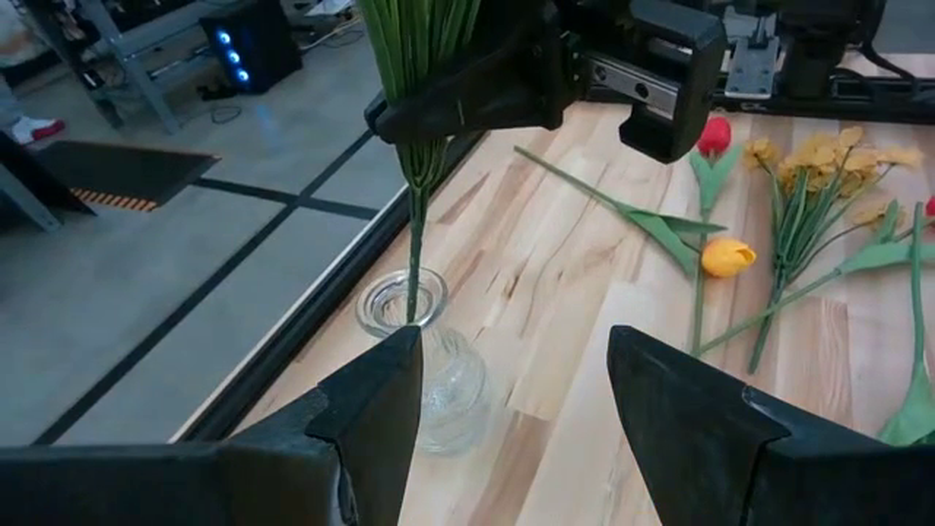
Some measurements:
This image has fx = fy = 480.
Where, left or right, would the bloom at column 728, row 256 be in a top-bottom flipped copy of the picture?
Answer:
right
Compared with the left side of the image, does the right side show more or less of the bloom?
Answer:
more
